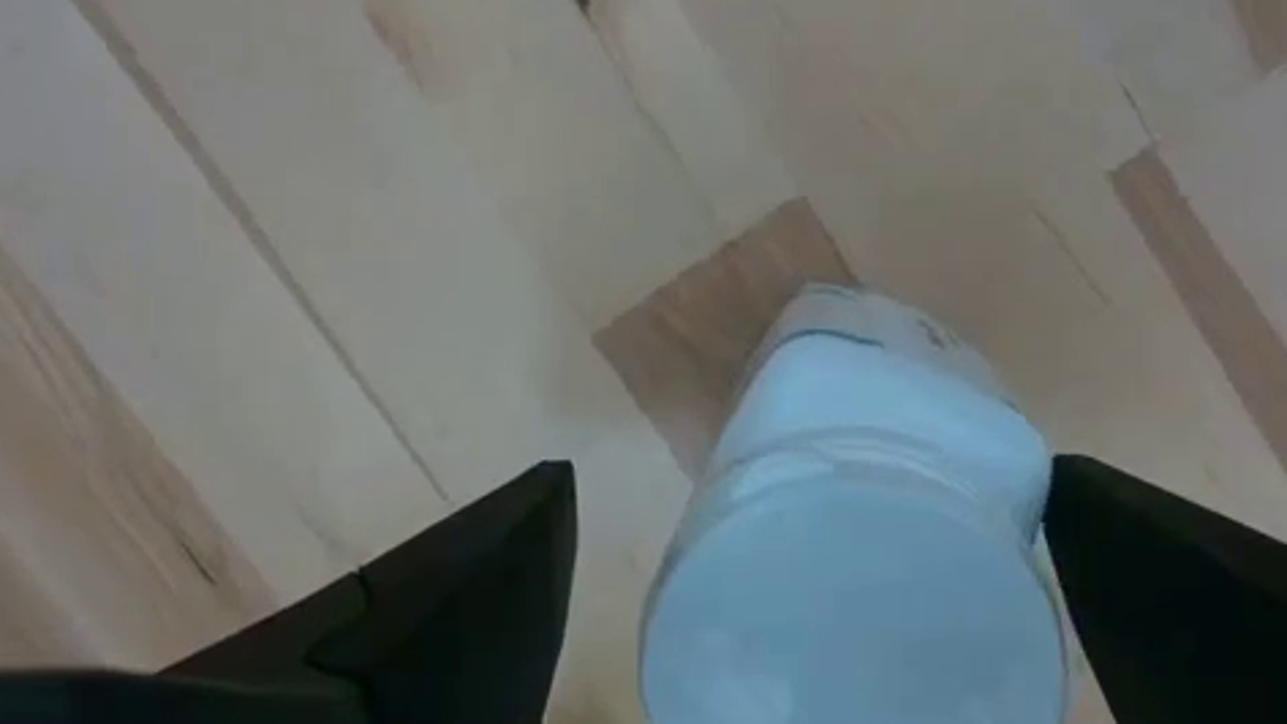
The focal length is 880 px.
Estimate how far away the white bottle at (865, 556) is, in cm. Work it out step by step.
Real span: about 3.3 cm
Endpoints: (667, 556), (1032, 556)
Span in the image = 1032 - 667 = 365 px
Depth = focal length * real span / span in the image = 880 * 3.3 / 365 = 8.0 cm
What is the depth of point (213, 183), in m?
0.164
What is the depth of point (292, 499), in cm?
17.6
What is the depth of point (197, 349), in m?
0.171
